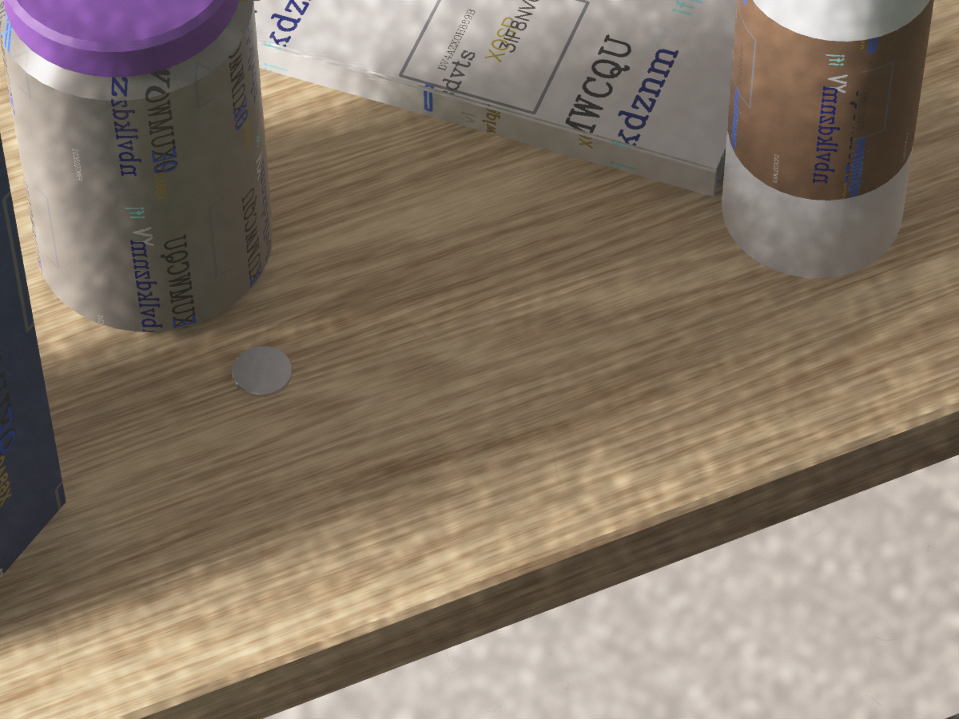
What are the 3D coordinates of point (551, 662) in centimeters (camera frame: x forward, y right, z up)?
(199.1, 4.1, -17.3)

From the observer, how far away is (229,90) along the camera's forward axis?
104.9cm

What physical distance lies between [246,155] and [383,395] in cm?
9.1

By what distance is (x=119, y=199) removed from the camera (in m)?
1.06

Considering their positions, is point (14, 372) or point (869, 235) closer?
point (14, 372)

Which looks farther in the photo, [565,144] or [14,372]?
[565,144]

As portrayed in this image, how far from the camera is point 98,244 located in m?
1.08

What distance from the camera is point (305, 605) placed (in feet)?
3.49

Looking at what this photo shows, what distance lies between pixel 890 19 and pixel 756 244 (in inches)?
4.65

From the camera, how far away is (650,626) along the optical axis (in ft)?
6.58

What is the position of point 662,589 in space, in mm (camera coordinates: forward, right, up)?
(2021, 106, -133)

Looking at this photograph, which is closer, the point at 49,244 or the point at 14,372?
the point at 14,372

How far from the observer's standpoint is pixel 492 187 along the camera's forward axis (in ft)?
3.81

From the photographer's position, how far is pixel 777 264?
1.14 meters

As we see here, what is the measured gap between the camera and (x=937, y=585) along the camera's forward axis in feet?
6.63

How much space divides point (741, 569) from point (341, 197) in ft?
2.98

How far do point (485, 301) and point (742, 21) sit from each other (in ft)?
0.43

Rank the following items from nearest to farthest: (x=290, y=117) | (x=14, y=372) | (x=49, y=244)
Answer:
(x=14, y=372), (x=49, y=244), (x=290, y=117)

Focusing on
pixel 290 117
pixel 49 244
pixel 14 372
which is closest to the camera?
pixel 14 372

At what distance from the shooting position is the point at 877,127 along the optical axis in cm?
108.2

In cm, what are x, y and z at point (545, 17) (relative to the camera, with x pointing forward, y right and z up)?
(118.9, 2.3, 11.7)

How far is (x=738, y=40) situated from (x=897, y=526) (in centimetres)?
99.8

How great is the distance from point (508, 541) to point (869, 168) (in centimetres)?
16.4
